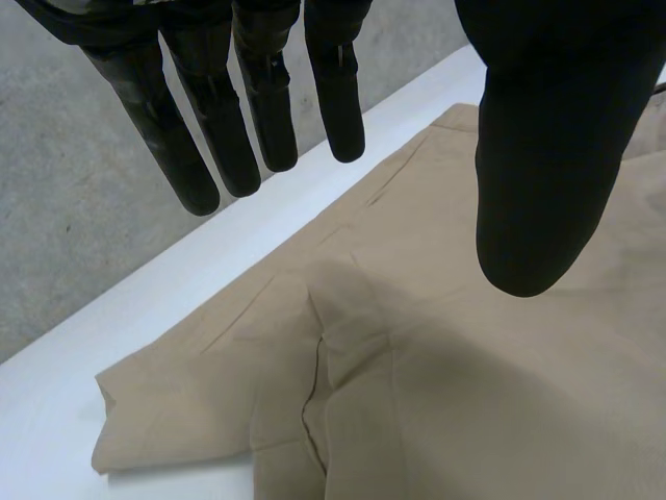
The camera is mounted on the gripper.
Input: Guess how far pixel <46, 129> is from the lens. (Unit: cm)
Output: Its depth is about 51.8 cm.
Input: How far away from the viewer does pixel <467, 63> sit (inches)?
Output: 30.6 in, roughly.
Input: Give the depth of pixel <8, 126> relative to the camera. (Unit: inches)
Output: Its depth is about 19.6 in.
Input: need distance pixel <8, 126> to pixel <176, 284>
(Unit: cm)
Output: Close to 28.2 cm.
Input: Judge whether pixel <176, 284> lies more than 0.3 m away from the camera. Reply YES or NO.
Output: YES
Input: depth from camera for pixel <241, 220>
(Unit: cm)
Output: Roughly 59.3 cm from the viewpoint.
